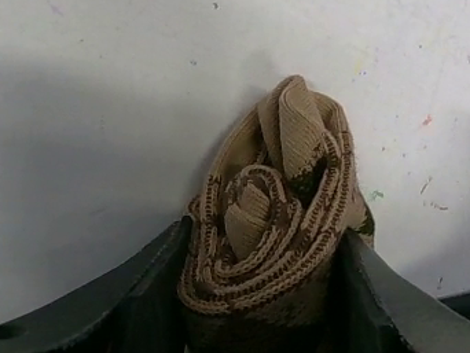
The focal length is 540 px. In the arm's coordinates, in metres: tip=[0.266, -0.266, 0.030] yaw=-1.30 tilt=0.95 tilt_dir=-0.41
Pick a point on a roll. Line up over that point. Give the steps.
Roll: pixel (268, 210)
Spot straight below the gripper: (221, 219)
Error right in the picture ≈ -0.007 m (measured in the arm's xy plane; from this camera angle, the point appears right of the landing spot)
Error up in the picture ≈ 0.010 m
Picture right, in the arm's axes = (cos(yaw), sin(yaw)) = (cos(-1.30), sin(-1.30)) = (0.267, -0.964)
Picture up, in the arm's axes = (-sin(yaw), cos(yaw)) = (0.964, 0.267)
Move = error right × picture right + error up × picture up = -0.007 × (0.267, -0.964) + 0.010 × (0.964, 0.267) = (0.008, 0.009) m
Target = tip + move = (0.266, -0.266) + (0.008, 0.009) = (0.274, -0.257) m
Distance to move = √(0.008² + 0.009²) = 0.012 m
Lined up already (within 0.02 m)? 0.012 < 0.02, so yes
